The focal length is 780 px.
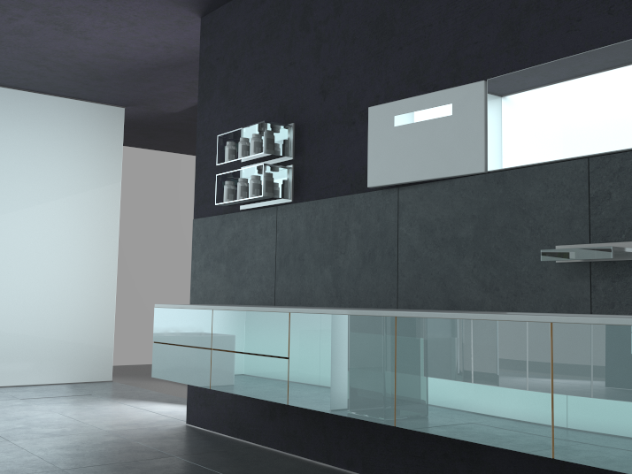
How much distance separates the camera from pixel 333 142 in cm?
563

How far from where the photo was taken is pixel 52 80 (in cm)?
975

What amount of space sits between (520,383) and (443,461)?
152 cm

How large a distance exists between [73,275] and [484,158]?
7.46 meters

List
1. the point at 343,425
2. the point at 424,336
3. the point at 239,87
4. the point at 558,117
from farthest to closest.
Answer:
the point at 239,87 > the point at 343,425 > the point at 558,117 > the point at 424,336

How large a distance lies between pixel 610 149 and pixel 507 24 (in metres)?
1.05

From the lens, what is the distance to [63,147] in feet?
34.5

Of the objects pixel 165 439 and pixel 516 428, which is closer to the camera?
pixel 516 428

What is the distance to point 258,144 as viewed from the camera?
611 cm

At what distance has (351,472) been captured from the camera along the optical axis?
17.2 ft

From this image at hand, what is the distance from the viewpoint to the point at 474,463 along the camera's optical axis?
4.37 metres

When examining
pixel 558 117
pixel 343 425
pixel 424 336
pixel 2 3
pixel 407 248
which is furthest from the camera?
pixel 2 3

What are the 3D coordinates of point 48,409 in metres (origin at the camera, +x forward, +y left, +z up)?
(8.00, 2.67, -1.73)

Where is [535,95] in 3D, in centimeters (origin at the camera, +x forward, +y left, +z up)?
(412, -117, 75)

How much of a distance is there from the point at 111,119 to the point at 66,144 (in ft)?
2.42

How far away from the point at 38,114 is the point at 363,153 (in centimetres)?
646

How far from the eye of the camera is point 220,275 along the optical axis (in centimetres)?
679

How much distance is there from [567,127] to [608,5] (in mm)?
630

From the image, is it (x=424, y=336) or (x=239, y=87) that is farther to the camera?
(x=239, y=87)

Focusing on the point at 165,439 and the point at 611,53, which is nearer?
the point at 611,53

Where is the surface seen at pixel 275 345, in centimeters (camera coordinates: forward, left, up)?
(471, 24, -65)

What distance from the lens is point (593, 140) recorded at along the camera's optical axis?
3812mm

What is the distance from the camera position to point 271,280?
613 cm
